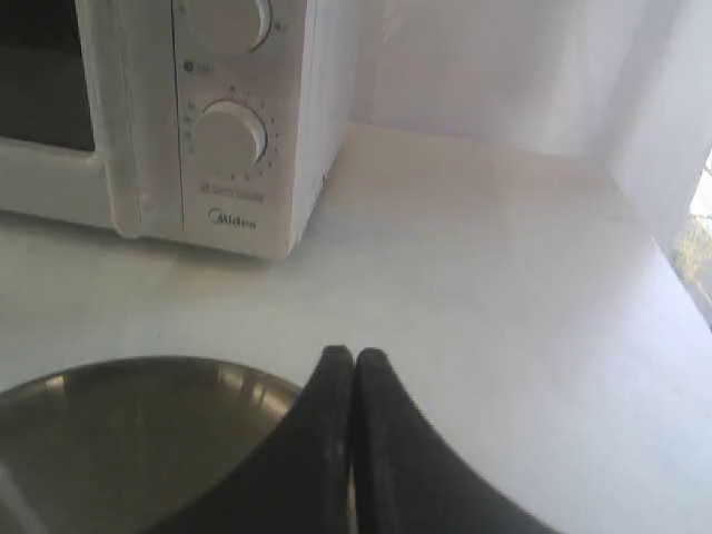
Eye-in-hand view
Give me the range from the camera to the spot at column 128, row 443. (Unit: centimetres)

28.0 centimetres

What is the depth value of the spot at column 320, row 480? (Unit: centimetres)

6.9 centimetres

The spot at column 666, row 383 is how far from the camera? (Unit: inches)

14.9 inches

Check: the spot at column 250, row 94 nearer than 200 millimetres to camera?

no

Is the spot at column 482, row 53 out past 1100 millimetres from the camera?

no

